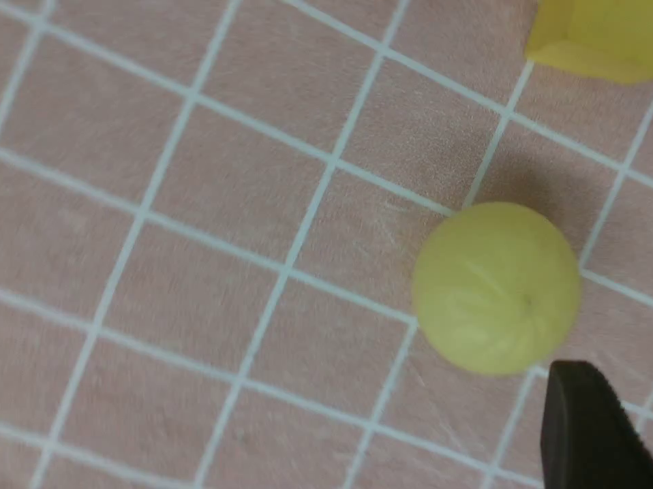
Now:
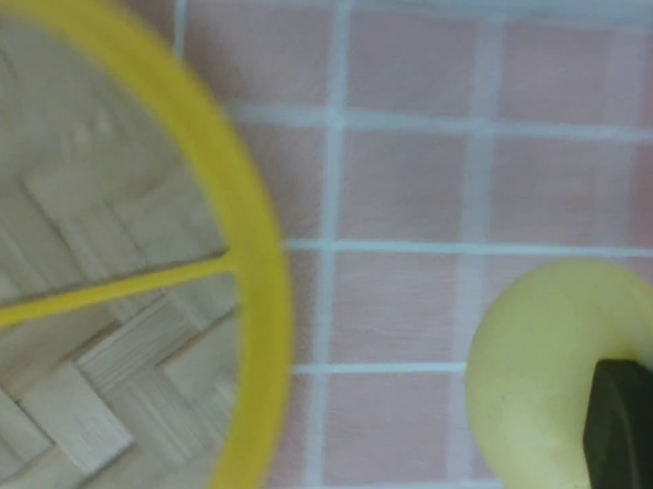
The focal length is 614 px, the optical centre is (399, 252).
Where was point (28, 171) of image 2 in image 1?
out of view
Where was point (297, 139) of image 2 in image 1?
out of view
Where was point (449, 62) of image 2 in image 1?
out of view
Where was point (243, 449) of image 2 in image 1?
out of view
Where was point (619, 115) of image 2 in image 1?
out of view
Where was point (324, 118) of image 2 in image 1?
out of view
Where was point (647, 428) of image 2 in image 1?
on the gripper
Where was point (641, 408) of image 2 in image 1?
on the gripper
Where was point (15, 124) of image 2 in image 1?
out of view
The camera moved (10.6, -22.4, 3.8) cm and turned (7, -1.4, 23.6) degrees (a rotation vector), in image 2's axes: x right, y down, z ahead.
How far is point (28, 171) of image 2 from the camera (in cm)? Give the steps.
Match in image 1: out of view, so can't triangulate
Estimated depth: about 16.9 cm
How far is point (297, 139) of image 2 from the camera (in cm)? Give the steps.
Match in image 1: out of view, so can't triangulate
Estimated depth: about 19.4 cm
